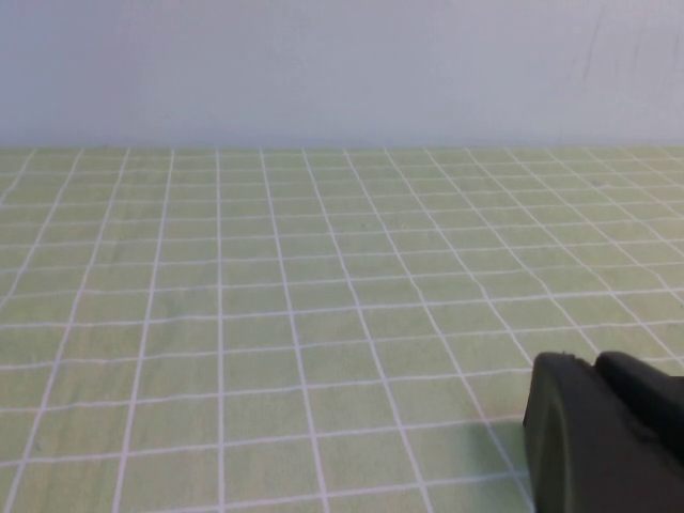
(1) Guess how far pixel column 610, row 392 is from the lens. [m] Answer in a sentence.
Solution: Pixel column 610, row 392 appears at a camera distance of 0.10 m.
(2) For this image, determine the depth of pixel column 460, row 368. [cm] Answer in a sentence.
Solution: Relative to the camera, pixel column 460, row 368 sits at a depth of 43 cm.
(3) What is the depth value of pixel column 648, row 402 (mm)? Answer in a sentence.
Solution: The distance from the camera to pixel column 648, row 402 is 94 mm.
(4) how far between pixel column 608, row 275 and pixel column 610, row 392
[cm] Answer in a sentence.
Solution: The estimated distance from pixel column 610, row 392 to pixel column 608, row 275 is 47 cm.
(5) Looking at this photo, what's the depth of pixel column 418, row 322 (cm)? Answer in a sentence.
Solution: The estimated depth of pixel column 418, row 322 from the camera is 47 cm.
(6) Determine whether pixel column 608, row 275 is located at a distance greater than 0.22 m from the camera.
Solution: yes
